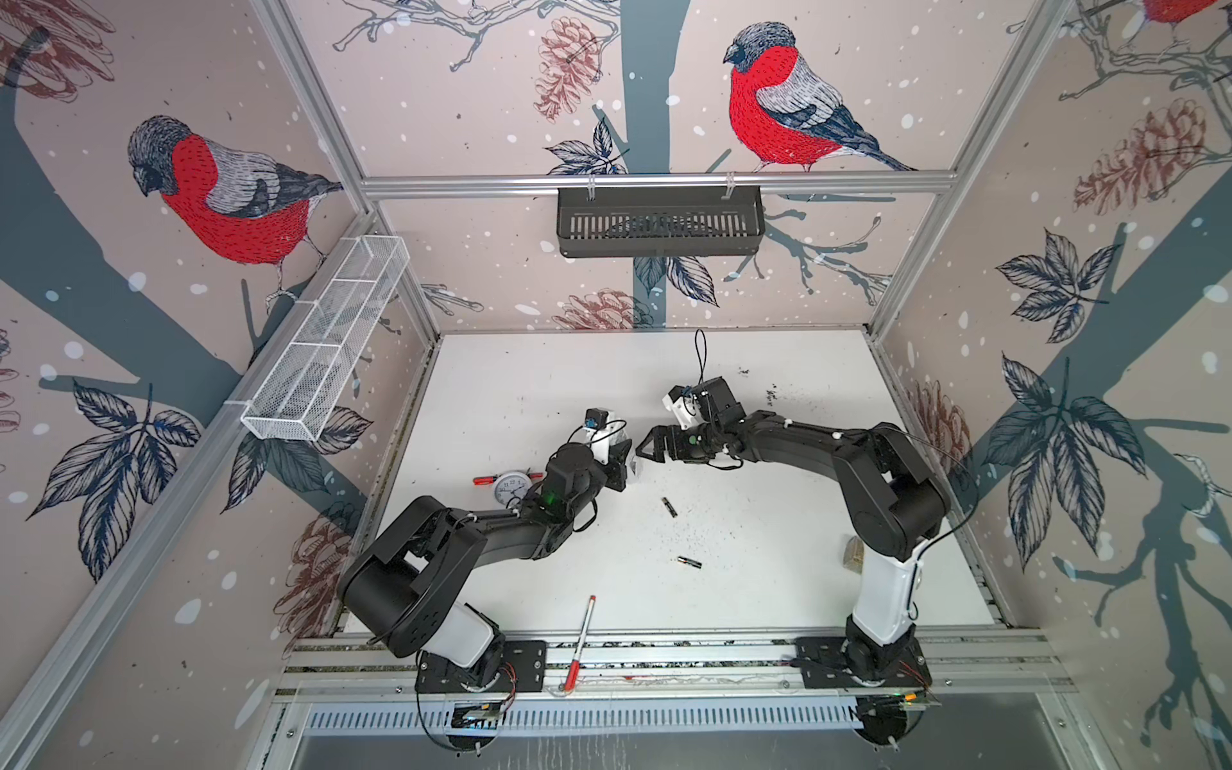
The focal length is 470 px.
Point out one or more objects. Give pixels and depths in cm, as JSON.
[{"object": "white wire mesh shelf", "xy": [343, 318], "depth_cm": 84.4}]
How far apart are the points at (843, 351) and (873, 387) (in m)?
0.123
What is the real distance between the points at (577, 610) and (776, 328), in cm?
86.5
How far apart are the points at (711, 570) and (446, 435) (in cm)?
63.8
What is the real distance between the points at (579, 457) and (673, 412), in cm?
26.1
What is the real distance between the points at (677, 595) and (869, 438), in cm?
46.2
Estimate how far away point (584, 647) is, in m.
0.775
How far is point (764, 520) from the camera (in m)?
0.907
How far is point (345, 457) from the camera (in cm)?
95.2
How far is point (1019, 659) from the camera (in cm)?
75.6
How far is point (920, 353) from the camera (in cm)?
109.8
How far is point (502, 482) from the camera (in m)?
0.929
